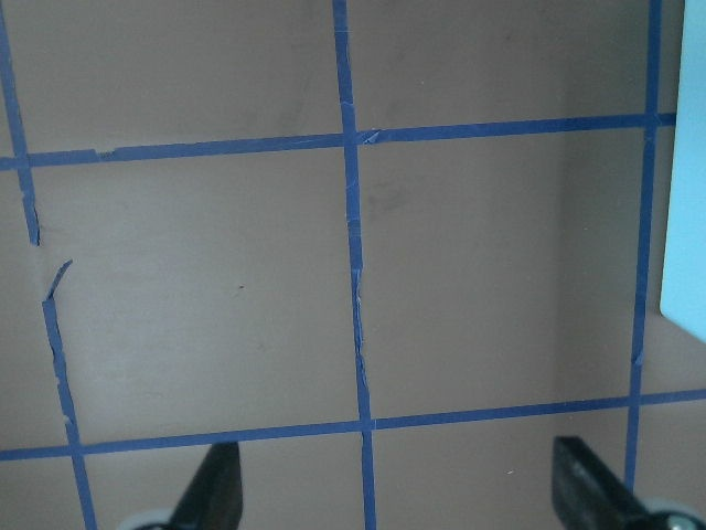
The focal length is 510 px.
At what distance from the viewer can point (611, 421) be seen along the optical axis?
461mm

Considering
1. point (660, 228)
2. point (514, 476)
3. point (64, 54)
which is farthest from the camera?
point (514, 476)

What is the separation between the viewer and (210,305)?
0.42 metres

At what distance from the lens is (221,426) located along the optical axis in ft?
1.45

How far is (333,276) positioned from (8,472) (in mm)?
330

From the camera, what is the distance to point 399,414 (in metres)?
0.45

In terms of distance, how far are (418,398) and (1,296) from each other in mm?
350

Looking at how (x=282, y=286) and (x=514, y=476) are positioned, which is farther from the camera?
(x=514, y=476)

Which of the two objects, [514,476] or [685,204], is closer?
[685,204]

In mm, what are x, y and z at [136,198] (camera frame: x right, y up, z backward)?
(-169, 51, -395)

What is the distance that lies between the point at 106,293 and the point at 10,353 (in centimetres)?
9.7

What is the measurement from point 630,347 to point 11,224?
517 millimetres

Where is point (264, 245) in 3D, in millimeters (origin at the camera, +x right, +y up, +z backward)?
(-73, 15, -409)

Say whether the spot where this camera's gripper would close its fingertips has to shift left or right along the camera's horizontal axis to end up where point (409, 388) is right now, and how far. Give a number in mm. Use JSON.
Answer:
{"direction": "right", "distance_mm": 35}

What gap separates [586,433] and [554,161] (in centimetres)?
24.5

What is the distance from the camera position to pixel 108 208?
395 mm

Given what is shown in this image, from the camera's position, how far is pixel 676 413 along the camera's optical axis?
46.3 cm

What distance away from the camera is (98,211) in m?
0.40

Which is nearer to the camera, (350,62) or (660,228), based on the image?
(350,62)

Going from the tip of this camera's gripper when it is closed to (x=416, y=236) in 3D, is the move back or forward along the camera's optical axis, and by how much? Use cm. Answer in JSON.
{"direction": "forward", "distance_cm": 25.4}

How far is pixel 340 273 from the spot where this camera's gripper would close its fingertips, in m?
0.26

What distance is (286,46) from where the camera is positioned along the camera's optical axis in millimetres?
377

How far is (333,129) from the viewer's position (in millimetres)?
392

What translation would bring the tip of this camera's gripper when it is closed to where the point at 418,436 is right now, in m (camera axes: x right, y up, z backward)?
(0.044, -0.094, -0.293)

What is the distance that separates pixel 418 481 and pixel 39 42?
1.529 ft

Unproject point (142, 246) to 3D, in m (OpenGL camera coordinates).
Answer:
(-0.167, 0.014, -0.403)

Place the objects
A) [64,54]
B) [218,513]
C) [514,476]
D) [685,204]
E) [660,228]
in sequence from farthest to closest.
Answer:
1. [514,476]
2. [660,228]
3. [685,204]
4. [64,54]
5. [218,513]
